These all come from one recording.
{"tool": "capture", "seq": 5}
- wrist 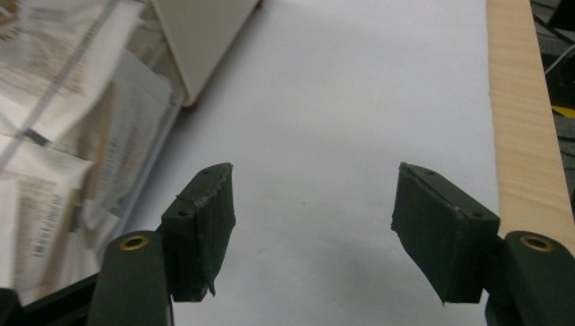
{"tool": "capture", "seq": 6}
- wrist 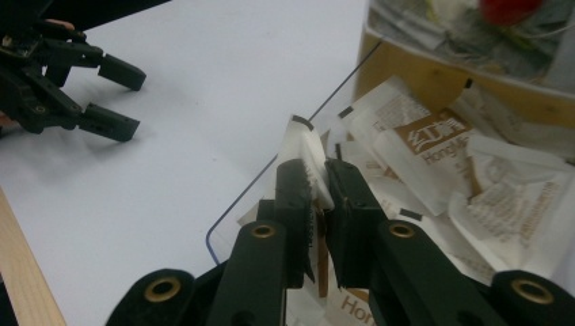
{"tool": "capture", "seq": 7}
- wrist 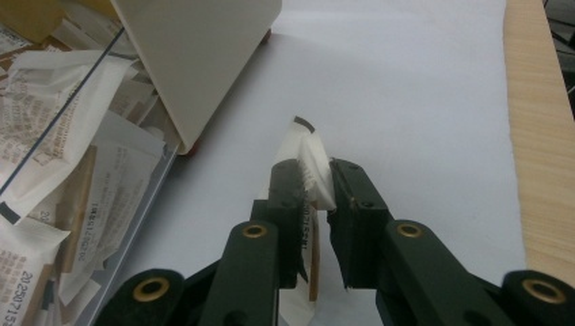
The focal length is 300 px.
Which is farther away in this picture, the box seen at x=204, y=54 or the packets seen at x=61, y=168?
the box
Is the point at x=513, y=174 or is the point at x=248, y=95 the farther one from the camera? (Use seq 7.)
the point at x=248, y=95
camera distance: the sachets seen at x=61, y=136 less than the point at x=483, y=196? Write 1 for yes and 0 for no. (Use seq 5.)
1
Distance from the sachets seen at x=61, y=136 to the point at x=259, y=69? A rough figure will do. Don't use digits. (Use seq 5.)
thirteen centimetres
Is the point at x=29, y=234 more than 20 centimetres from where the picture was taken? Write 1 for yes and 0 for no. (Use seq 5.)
0
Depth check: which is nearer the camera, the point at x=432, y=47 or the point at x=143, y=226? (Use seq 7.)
the point at x=143, y=226
